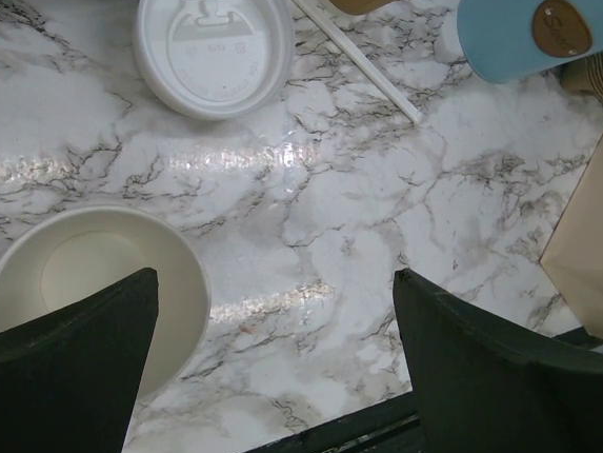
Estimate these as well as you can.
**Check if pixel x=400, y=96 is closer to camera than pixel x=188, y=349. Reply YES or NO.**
NO.

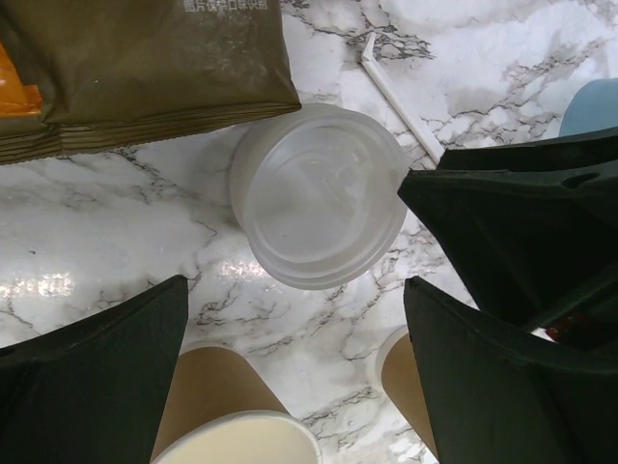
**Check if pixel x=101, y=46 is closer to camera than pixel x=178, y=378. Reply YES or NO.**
YES.

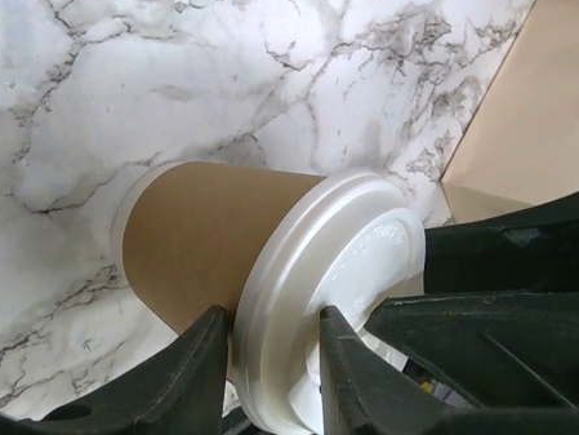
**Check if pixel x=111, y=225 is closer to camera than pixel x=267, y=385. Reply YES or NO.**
NO.

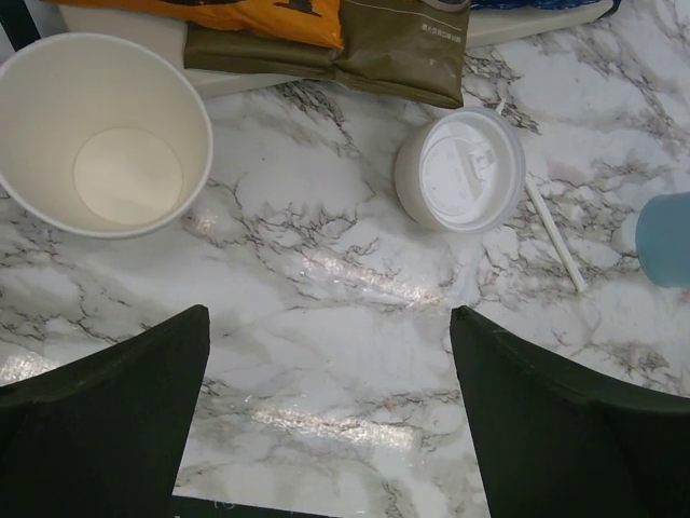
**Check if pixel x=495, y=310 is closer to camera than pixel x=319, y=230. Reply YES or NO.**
NO.

